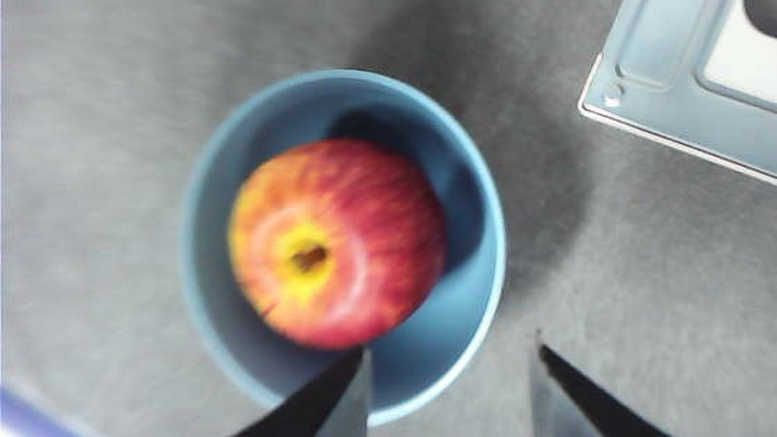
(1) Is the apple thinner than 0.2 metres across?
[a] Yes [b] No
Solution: a
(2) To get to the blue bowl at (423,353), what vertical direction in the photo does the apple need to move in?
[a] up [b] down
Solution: b
